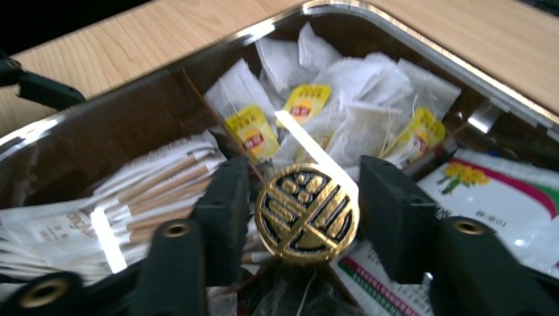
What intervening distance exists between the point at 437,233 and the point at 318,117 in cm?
9.0

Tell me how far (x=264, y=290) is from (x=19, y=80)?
235 millimetres

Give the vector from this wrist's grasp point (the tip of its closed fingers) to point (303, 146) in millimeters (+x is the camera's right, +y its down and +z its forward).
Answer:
(4, -12, 32)

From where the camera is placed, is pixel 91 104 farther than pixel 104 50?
No

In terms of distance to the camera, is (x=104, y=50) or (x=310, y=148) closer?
(x=310, y=148)

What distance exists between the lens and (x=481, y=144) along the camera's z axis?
16.2cm

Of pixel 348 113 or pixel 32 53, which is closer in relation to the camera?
pixel 348 113

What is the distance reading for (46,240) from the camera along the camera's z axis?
0.129 metres

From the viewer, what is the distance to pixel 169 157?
0.160m

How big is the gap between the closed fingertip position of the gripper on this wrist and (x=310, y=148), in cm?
3.5

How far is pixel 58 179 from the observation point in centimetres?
16.7

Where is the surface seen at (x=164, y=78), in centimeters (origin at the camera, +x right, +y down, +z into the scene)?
(-6.7, -4.6, 16.6)

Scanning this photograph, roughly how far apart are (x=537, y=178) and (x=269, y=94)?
0.143m

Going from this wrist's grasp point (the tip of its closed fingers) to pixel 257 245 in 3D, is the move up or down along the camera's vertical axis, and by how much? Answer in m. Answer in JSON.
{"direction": "down", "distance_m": 0.028}

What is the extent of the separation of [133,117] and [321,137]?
0.112m

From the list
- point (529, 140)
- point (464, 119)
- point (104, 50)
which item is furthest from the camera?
point (104, 50)

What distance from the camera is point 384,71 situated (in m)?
0.162

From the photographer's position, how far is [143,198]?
14.3cm

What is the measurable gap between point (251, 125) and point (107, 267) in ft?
0.321

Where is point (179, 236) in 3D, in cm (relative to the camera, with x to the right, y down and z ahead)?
(-2.2, 1.7, 6.3)

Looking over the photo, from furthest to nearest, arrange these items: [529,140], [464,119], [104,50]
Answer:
[104,50] > [464,119] > [529,140]

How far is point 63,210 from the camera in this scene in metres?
0.151

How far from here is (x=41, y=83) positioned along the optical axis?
0.210 m

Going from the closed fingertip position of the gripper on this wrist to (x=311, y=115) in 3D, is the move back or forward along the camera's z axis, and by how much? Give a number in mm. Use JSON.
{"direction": "forward", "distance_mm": 41}

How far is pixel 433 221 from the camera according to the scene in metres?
0.068

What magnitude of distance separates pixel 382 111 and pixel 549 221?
0.271 ft

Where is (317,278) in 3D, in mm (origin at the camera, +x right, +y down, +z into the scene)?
(14, 46, 108)
